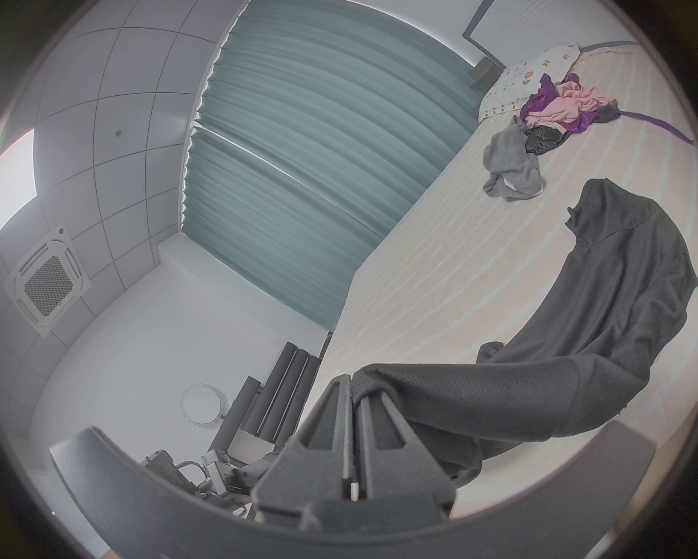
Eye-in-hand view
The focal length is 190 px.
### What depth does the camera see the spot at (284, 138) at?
It's roughly 140.3 centimeters from the lens.

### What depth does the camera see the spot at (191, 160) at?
It's roughly 163.0 centimeters from the lens.

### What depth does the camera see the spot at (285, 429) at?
It's roughly 165.0 centimeters from the lens.

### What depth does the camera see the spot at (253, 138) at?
It's roughly 142.7 centimeters from the lens.

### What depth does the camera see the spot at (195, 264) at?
It's roughly 220.1 centimeters from the lens.

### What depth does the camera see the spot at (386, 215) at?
It's roughly 165.4 centimeters from the lens.

